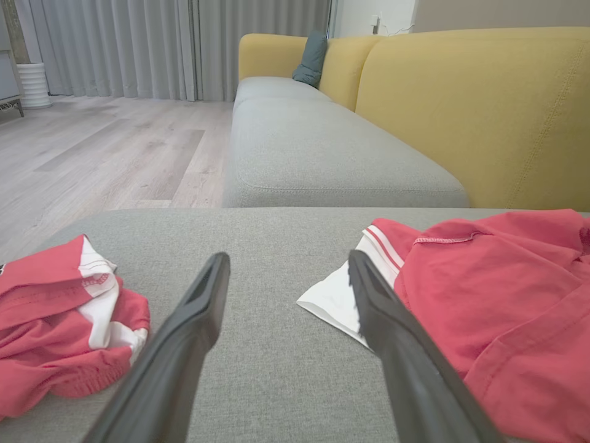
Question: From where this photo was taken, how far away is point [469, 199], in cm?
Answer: 75.8 cm

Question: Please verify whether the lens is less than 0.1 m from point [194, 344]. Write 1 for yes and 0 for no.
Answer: 1

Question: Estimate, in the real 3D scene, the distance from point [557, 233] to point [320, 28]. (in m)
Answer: 3.707 m

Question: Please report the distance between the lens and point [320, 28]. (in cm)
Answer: 331.1 cm

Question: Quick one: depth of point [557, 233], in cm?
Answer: 25.5 cm

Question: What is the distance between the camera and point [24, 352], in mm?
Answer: 170 mm

